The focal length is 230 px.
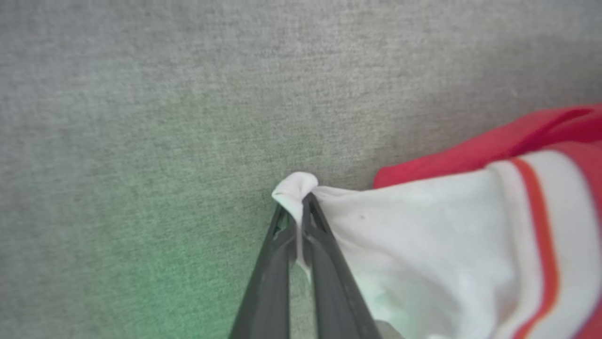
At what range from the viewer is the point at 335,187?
9.1 centimetres

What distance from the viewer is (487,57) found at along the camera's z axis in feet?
0.32

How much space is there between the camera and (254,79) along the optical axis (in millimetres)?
81

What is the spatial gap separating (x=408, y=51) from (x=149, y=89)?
9.7cm

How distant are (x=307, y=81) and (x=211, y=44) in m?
0.04

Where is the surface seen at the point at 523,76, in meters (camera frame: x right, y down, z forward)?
(0.103, -0.041, 0.102)

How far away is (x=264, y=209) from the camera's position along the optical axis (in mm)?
87

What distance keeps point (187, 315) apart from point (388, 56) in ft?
0.42

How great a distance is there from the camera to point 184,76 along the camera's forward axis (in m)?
0.08

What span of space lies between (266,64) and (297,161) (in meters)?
0.04

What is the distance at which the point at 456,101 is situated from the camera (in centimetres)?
9.6

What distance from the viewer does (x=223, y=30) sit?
78 mm

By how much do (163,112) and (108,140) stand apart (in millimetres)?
20

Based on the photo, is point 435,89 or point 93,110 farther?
point 435,89

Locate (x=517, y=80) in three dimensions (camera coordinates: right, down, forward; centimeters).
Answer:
(10.0, -3.8, 10.2)

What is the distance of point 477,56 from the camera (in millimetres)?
96

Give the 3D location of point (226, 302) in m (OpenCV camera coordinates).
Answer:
(-0.029, 0.054, 0.089)

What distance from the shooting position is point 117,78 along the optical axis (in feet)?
0.24

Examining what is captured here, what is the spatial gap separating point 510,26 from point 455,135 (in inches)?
2.27
